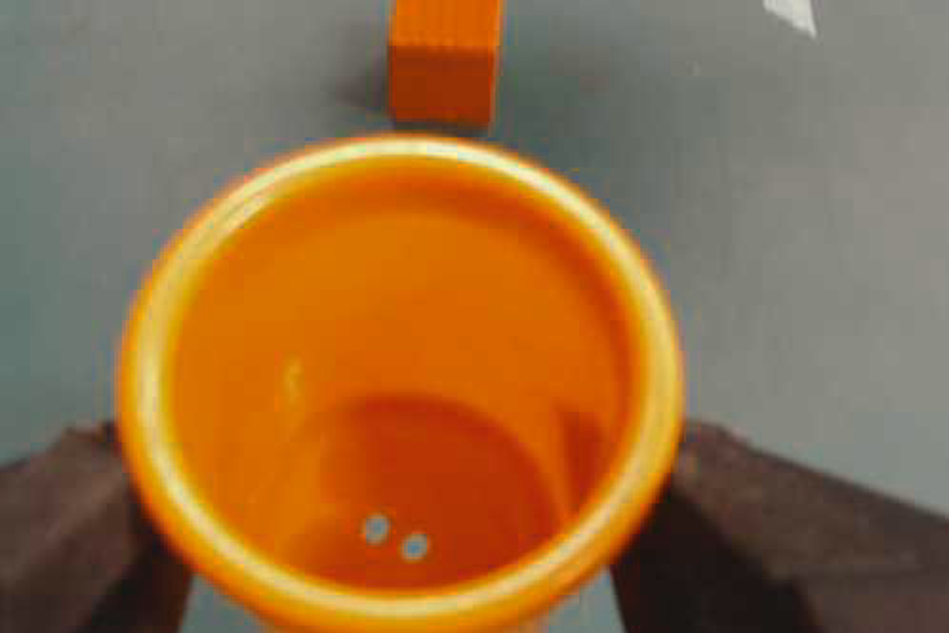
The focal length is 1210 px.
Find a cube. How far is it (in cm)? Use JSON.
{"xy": [444, 40], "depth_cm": 26.3}
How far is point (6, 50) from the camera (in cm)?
30.4
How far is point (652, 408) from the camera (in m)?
0.115
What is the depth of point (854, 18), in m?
0.300
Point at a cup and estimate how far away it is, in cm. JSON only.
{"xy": [401, 401], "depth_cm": 15.7}
